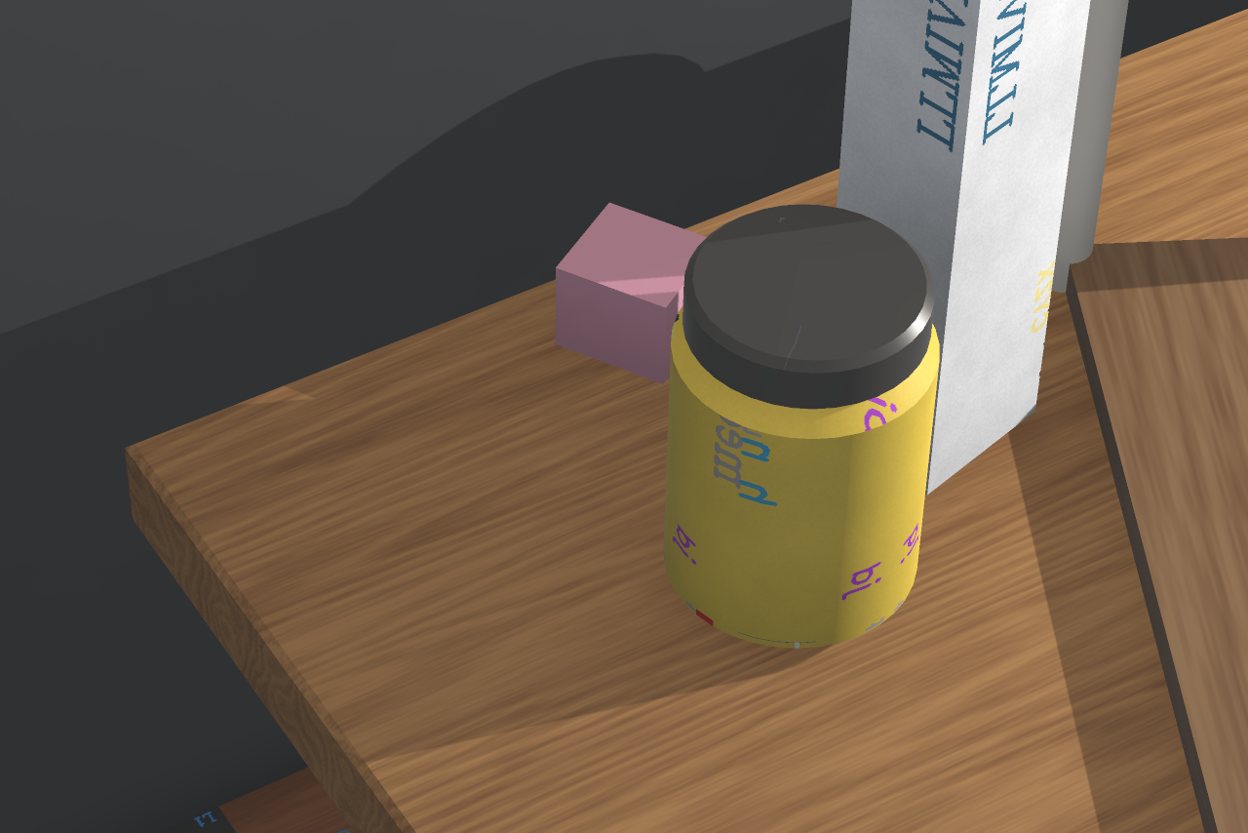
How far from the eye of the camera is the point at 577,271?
3.004ft

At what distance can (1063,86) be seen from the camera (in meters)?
0.84

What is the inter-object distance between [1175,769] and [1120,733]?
1.6cm

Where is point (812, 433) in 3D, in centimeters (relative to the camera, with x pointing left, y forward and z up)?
(-4.2, 80.2, -0.4)

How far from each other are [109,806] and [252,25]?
404mm

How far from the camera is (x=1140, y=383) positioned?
2.996ft

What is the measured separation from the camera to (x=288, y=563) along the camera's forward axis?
0.88m

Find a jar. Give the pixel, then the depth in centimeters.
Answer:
(799, 425), 80.2 centimeters

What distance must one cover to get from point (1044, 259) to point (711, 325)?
116 millimetres

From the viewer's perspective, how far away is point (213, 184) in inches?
53.78

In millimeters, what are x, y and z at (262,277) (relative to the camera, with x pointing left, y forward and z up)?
(143, 1411, 55)

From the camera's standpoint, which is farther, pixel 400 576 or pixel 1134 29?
pixel 1134 29

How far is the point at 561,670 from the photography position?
0.85 m

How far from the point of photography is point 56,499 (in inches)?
56.15

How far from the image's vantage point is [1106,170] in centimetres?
99.0

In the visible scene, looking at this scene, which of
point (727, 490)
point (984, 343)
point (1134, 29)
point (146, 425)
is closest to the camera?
point (727, 490)

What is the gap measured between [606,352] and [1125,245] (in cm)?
14.4

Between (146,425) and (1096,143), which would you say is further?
(146,425)
